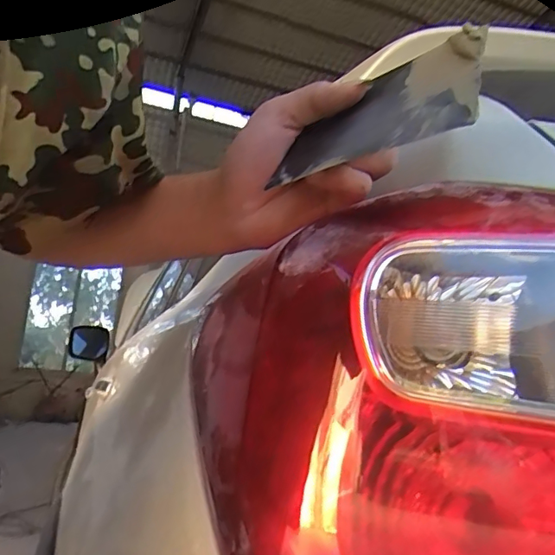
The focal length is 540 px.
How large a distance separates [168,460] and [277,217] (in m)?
0.17

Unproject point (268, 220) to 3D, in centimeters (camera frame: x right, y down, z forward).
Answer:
(-0.6, -3.7, 34.4)

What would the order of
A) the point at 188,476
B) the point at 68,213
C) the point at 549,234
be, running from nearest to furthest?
the point at 549,234
the point at 188,476
the point at 68,213

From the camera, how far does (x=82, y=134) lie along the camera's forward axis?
29.8 centimetres

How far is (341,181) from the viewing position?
0.30 metres

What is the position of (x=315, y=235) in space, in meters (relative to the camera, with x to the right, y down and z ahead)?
(0.018, -0.021, 0.263)

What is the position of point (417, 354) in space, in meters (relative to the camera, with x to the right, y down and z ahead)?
(0.078, 0.043, 0.300)

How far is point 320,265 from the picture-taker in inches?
9.75

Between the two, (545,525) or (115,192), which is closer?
(545,525)

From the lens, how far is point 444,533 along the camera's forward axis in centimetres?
26.7

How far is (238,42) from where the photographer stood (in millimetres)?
2095

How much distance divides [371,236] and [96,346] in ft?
8.03

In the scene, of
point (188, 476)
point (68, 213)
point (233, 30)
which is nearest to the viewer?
point (188, 476)

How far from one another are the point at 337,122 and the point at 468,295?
0.402ft

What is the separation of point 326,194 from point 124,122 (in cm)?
12.9

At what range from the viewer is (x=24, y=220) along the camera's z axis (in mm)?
339

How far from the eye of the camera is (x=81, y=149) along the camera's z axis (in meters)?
0.30

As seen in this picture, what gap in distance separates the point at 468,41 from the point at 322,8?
1372mm

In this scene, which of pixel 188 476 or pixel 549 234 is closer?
pixel 549 234

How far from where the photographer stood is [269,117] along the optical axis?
0.33 m

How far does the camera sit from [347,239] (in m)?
0.25

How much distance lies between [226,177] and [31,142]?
11.8cm

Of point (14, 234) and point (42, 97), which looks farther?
point (14, 234)
